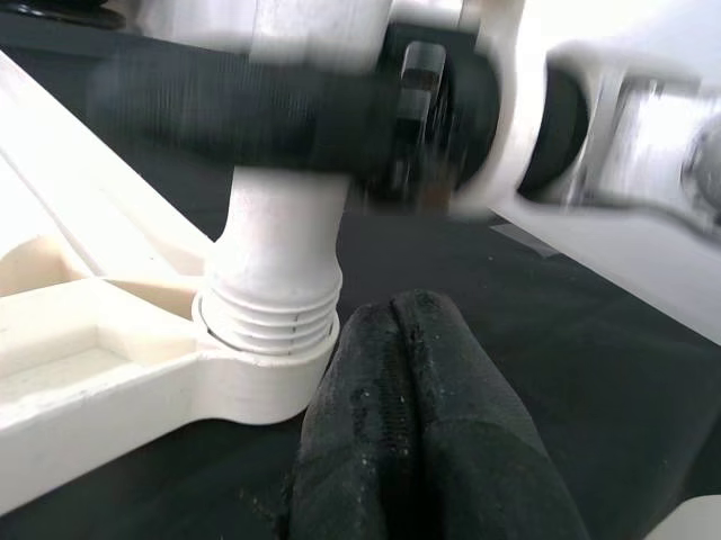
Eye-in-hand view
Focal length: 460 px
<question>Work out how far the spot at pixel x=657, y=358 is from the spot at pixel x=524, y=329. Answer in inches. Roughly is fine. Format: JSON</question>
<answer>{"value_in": 5}</answer>
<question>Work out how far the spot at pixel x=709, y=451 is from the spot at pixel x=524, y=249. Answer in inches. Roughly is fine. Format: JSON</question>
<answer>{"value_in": 10}</answer>
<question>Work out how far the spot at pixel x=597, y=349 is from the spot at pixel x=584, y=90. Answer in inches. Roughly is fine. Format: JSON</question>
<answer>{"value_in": 11}</answer>
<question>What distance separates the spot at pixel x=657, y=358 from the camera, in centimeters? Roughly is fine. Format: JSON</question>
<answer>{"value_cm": 37}</answer>
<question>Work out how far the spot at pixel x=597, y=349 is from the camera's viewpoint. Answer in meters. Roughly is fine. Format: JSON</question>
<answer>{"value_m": 0.36}</answer>
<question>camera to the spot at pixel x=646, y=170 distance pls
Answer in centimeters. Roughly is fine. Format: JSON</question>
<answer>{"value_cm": 16}</answer>
